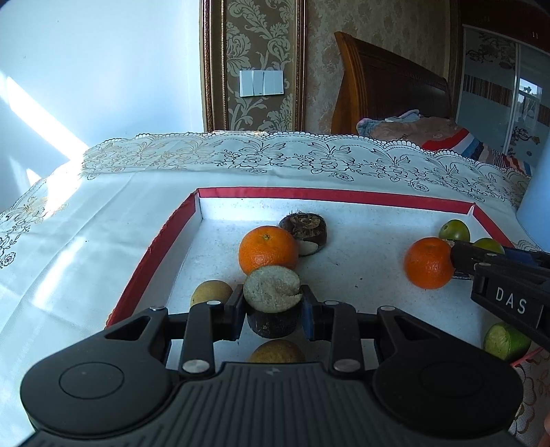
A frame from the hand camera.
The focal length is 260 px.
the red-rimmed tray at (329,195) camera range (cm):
24.2
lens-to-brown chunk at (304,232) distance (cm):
20.4
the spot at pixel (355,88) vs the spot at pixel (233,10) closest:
spot at pixel (233,10)
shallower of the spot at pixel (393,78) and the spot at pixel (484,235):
spot at pixel (484,235)
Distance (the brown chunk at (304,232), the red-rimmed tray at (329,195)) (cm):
6.0
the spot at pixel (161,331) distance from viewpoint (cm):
7.9
